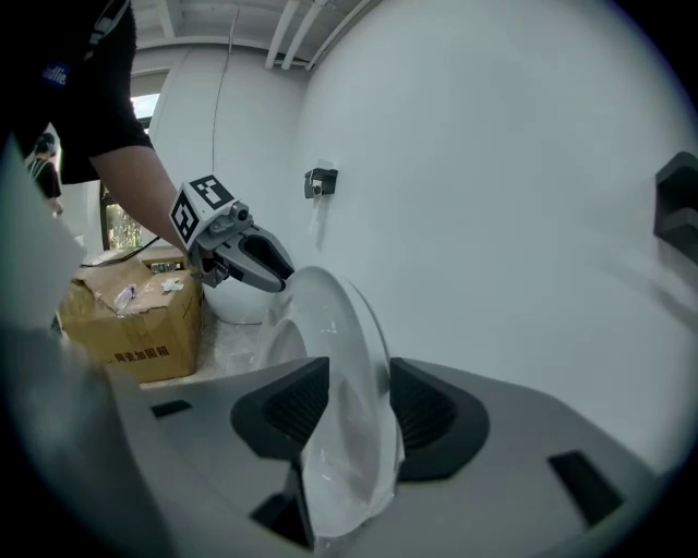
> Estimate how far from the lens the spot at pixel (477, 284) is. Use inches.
11.3
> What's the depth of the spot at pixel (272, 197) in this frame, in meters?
1.521
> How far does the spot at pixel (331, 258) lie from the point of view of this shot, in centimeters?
81.5
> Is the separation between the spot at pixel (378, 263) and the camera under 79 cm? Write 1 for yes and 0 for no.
1
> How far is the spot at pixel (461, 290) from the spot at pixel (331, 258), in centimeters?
61.8
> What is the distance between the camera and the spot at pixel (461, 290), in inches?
12.4
